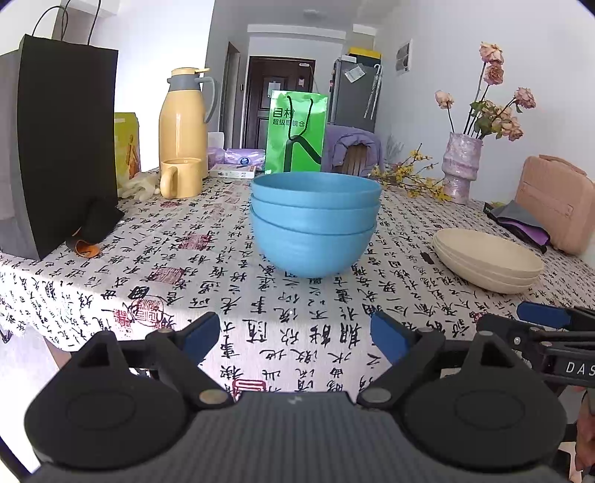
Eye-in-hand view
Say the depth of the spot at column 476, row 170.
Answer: 2.5 ft
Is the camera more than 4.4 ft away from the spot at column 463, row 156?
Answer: no
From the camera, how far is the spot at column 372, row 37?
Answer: 9.9 ft
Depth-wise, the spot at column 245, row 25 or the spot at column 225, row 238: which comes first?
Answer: the spot at column 225, row 238
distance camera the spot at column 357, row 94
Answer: 9.5 ft
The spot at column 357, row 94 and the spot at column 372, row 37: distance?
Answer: 4.0 ft
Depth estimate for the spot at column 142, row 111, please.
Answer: 8.3 ft
